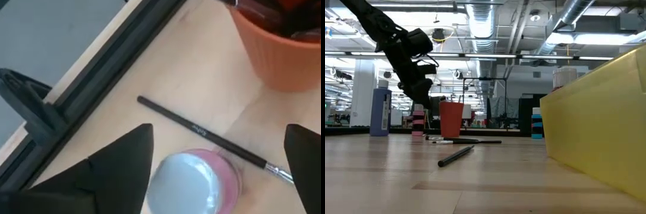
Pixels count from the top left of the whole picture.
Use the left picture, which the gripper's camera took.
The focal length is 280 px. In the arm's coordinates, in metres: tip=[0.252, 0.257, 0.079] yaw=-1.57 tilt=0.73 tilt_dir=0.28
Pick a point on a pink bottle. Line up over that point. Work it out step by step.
Pink bottle: at (187, 202)
Where the gripper would land: (246, 154)
Offset right in the image ≈ -0.012 m
Offset up in the image ≈ -0.025 m
Image right, in the arm's axes = (cos(yaw), sin(yaw)) = (cos(-1.57), sin(-1.57)) = (0.001, -1.000)
Image up, in the arm's axes = (-sin(yaw), cos(yaw)) = (1.000, 0.001)
Move = offset right × image right + offset up × image up = -0.012 × (0.001, -1.000) + (-0.025) × (1.000, 0.001) = (-0.025, 0.012) m
New position = tip + move = (0.252, 0.257) + (-0.025, 0.012) = (0.227, 0.269) m
Distance to move = √((-0.025)² + 0.012²) = 0.028 m
Lined up before the move (within 0.02 m)? 0.028 ≥ 0.02, so no
